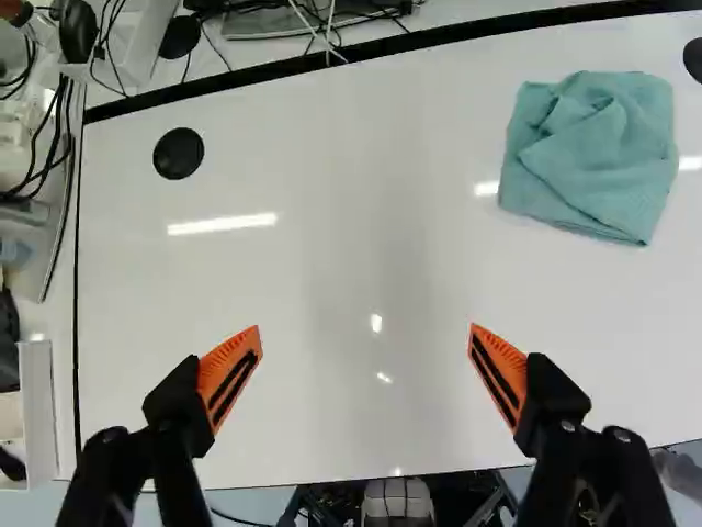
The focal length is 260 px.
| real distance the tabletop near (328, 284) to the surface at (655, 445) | 17.6 inches |
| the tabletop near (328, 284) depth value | 14.5 inches |
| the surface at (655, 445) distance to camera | 11.7 inches |
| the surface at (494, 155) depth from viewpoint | 14.5 inches |
